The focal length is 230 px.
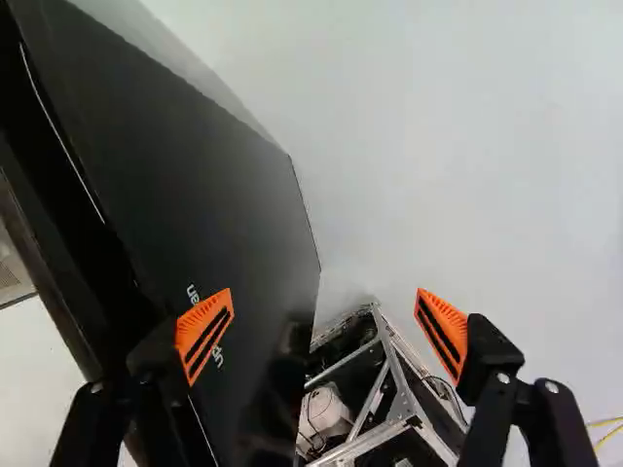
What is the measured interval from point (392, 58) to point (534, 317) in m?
1.163

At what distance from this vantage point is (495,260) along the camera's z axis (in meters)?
0.919

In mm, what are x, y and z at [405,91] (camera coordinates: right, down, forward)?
(292, -524, 796)

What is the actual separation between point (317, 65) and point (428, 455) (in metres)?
1.128

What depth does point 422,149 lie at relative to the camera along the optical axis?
83.8cm

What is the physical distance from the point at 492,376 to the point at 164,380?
0.499ft

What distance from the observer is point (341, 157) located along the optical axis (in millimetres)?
855

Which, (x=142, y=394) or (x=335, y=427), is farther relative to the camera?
(x=335, y=427)

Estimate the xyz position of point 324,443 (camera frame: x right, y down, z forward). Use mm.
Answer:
(10, 499, 577)

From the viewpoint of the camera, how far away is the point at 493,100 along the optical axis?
2.595ft

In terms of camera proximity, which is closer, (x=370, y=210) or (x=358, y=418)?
(x=358, y=418)

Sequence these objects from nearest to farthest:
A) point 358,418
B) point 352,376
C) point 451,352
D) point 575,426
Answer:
point 575,426
point 451,352
point 358,418
point 352,376

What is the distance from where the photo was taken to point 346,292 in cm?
97.9

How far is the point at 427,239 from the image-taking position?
2.990 ft

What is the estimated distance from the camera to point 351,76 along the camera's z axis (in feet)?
2.597

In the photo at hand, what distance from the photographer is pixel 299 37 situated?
773mm

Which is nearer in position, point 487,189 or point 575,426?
point 575,426

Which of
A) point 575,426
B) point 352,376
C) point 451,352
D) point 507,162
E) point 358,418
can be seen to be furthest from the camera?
point 507,162

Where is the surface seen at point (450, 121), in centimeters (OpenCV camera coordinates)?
(45.5, -43.2, 81.2)

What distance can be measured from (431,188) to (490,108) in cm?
32.5

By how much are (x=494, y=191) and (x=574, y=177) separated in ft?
0.986

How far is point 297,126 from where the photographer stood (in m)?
0.838

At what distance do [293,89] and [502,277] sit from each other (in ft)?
3.540
